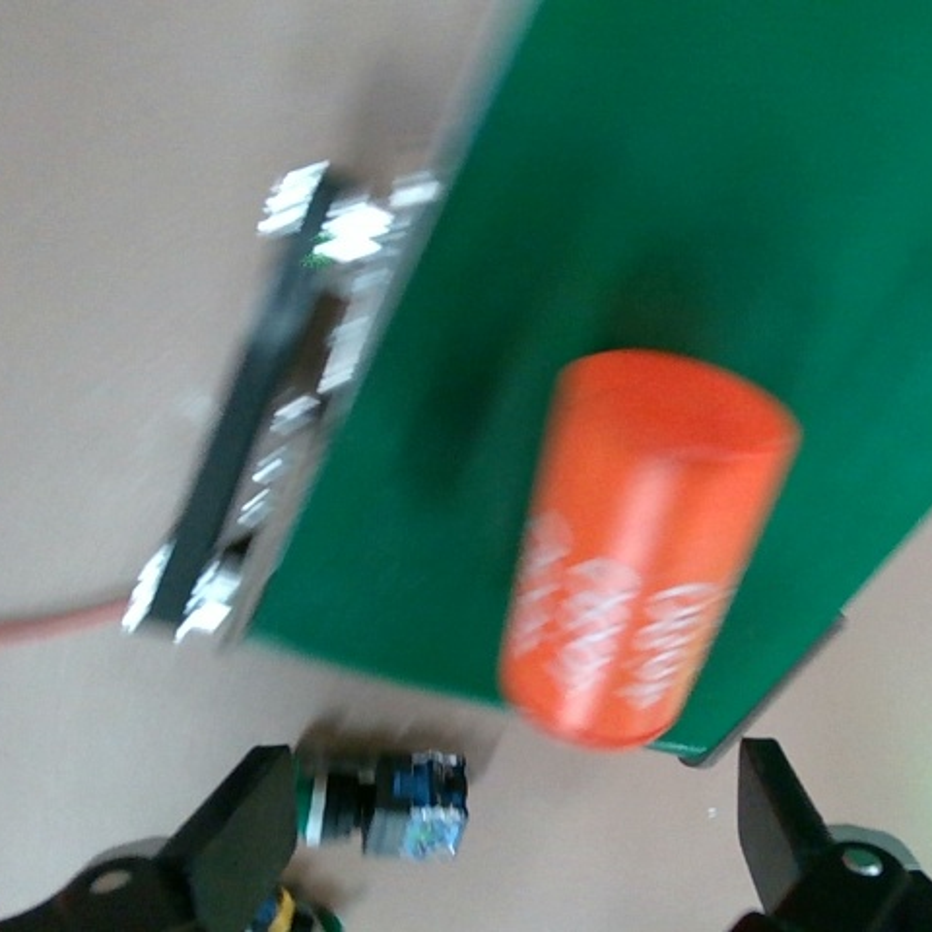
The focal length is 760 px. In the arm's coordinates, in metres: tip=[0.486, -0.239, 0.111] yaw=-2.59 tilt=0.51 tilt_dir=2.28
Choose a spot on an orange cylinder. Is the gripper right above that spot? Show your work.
Orange cylinder: at (668, 451)
Spot straight below the gripper: (518, 687)
Error right in the picture ~ 0.031 m
Error up in the picture ~ 0.069 m
Picture right, in the arm's axes = (cos(yaw), sin(yaw)) = (cos(-2.59), sin(-2.59)) = (-0.852, -0.524)
Picture up, in the arm's axes = (-sin(yaw), cos(yaw)) = (0.524, -0.852)
Move = error right * picture right + error up * picture up = 0.031 * (-0.852, -0.524) + 0.069 * (0.524, -0.852) = (0.010, -0.075) m
New position = tip + move = (0.486, -0.239) + (0.010, -0.075) = (0.496, -0.314) m
Distance to move = sqrt(0.010**2 + (-0.075)**2) = 0.076 m
Lined up (within 0.02 m)? 0.076 >= 0.02, so no
